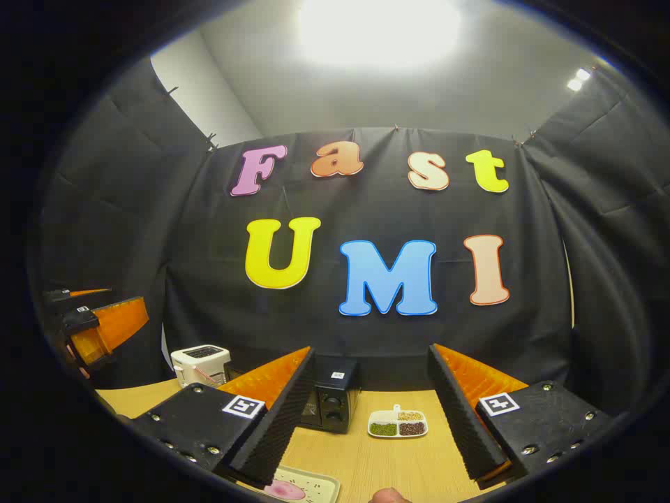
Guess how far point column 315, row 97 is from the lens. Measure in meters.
1.790 m

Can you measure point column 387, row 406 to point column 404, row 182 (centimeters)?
91.1 cm

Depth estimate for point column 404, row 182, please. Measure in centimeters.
80.7 cm

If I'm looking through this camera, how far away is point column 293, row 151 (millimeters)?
994 mm

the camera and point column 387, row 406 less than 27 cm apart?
no

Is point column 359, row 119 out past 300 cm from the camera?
no

